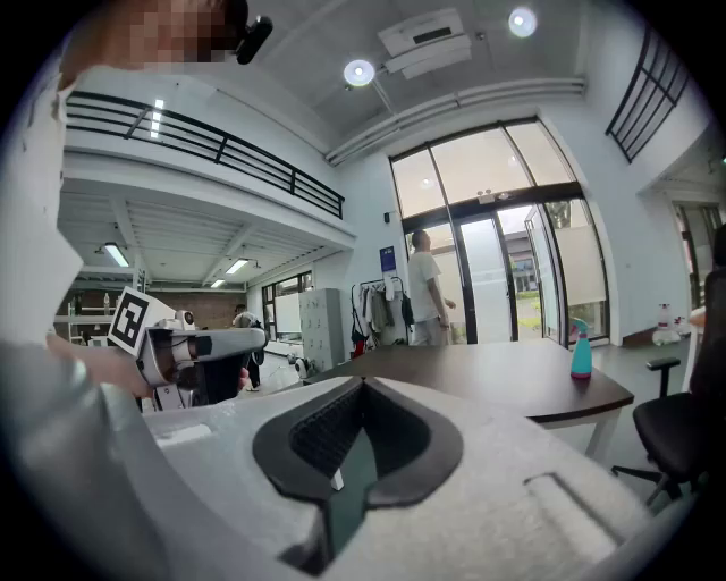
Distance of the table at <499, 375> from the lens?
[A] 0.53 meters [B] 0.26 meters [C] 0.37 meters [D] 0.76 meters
A

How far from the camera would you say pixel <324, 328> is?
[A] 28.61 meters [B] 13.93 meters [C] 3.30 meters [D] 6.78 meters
C

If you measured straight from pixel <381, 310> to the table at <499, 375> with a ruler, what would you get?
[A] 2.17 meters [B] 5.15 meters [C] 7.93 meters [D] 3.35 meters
A

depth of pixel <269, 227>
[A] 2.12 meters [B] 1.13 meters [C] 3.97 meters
A

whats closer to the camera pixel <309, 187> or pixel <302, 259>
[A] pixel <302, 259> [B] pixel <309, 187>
B

